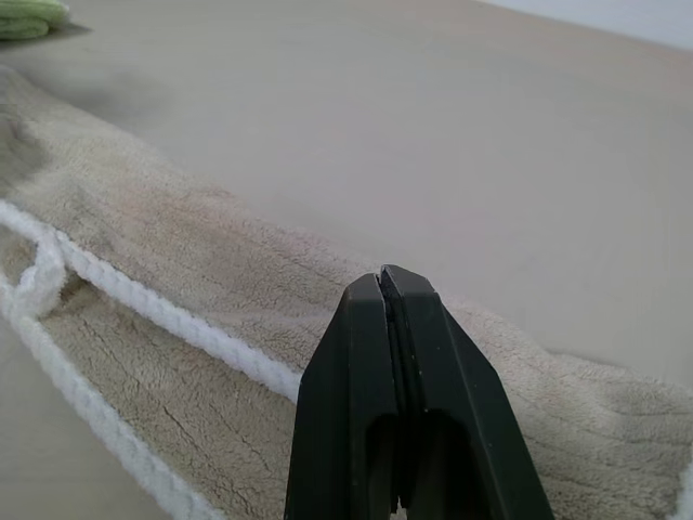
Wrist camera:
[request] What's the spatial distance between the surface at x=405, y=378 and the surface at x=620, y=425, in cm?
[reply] They're about 7.2 cm apart.
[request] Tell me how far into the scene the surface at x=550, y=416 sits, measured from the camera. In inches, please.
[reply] The camera is 4.0 in from the surface at x=550, y=416.
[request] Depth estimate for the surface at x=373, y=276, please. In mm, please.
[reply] Estimated at 90 mm.
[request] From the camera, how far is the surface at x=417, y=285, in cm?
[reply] 8.1 cm, roughly.
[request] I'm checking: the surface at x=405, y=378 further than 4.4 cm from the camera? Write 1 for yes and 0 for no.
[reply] 1
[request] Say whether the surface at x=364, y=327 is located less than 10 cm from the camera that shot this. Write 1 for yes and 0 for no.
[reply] 1
